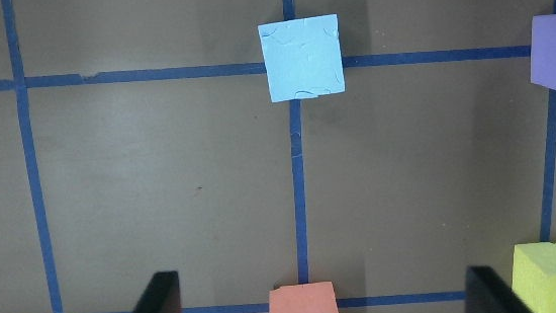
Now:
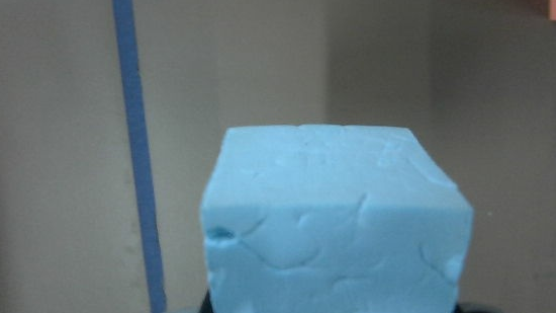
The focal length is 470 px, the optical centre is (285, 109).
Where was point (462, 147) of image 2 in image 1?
out of view
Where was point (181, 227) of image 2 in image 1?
out of view
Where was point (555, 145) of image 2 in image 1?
out of view
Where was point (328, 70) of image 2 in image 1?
out of view
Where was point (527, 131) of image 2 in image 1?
out of view
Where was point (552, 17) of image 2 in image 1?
out of view
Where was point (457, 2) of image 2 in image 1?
out of view
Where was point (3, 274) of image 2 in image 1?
out of view
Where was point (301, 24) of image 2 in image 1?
out of view
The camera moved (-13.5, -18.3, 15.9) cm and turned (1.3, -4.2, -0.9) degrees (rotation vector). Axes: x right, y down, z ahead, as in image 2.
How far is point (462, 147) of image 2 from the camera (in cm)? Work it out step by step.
Same point in image 1: out of view, so can't triangulate
Depth by eye ≈ 24.0 cm
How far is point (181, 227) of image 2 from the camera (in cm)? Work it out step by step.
Same point in image 1: out of view, so can't triangulate
Depth by eye ≈ 25.8 cm
